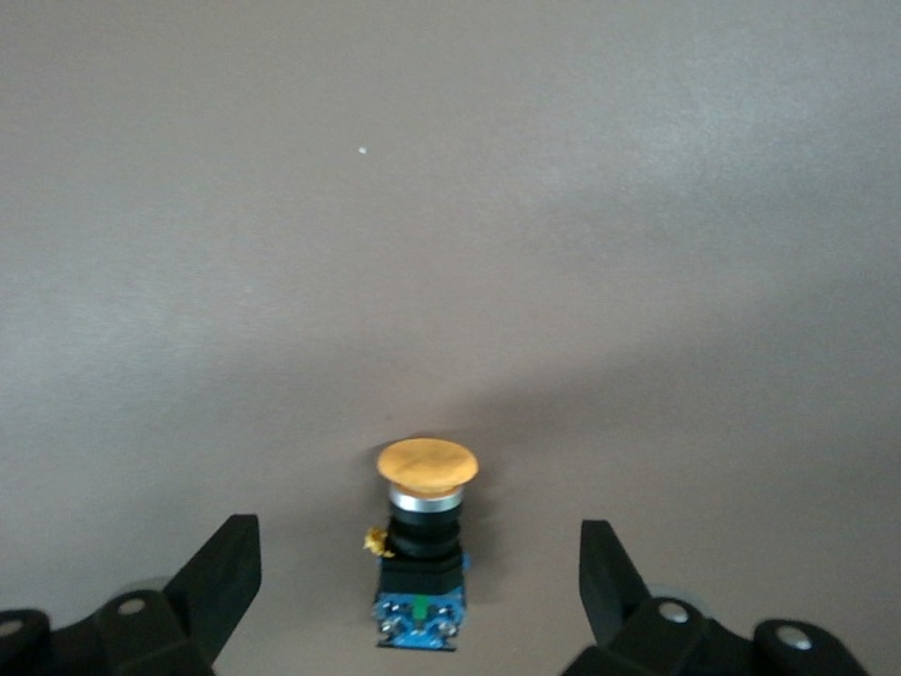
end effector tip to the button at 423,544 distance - 1.9 inches
